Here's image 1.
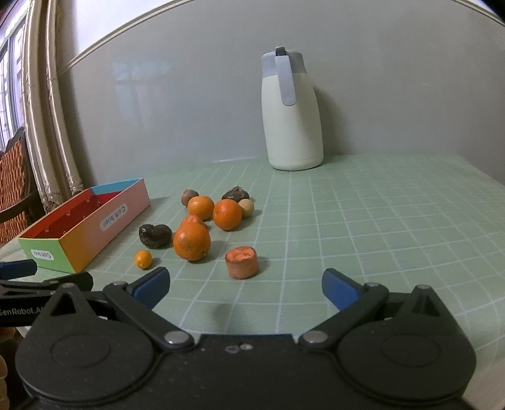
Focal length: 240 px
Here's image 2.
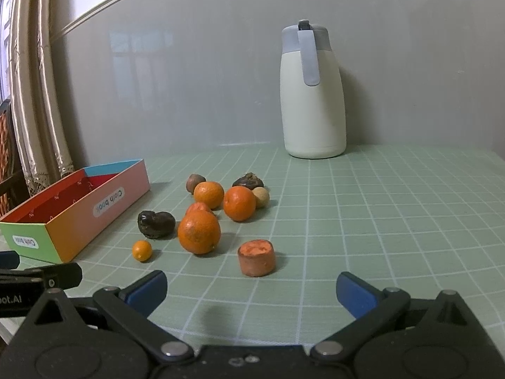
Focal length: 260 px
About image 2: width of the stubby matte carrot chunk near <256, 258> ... 0.03 metres.
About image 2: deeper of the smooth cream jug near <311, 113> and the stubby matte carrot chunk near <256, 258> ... The smooth cream jug.
